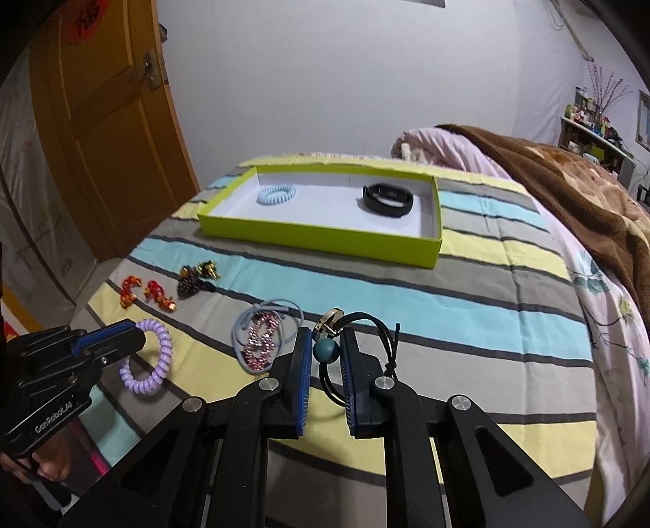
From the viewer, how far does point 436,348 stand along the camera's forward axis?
165 millimetres

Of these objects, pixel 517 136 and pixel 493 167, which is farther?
pixel 517 136

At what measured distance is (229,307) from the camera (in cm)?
21.3

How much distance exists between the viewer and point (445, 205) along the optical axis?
0.299 metres

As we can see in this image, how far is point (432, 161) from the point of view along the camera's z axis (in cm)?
57.4

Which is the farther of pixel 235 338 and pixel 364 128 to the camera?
pixel 364 128

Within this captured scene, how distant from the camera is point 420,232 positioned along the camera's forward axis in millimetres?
258

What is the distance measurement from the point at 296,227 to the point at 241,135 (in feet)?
3.940

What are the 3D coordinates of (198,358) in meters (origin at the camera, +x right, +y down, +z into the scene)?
(-0.102, 0.070, 0.177)

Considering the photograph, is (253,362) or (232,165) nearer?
(253,362)

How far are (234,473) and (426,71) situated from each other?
1567mm

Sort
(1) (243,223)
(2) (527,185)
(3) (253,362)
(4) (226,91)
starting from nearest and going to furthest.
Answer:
(3) (253,362)
(1) (243,223)
(2) (527,185)
(4) (226,91)

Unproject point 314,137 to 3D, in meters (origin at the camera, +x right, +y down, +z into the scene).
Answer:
(-0.048, -0.720, 1.194)

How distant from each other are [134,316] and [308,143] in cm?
125.4

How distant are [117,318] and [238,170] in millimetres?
374

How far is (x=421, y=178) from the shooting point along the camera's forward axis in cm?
30.2

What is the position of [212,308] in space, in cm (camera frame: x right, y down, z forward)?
(-10.2, 3.3, 21.3)

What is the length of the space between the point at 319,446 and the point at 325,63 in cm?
138.3

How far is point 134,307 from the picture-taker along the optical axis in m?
0.222

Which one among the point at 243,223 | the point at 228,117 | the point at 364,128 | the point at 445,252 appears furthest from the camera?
the point at 364,128

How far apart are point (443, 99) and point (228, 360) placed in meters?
1.580

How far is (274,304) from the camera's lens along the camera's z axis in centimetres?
21.2

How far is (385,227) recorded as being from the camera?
0.885 feet
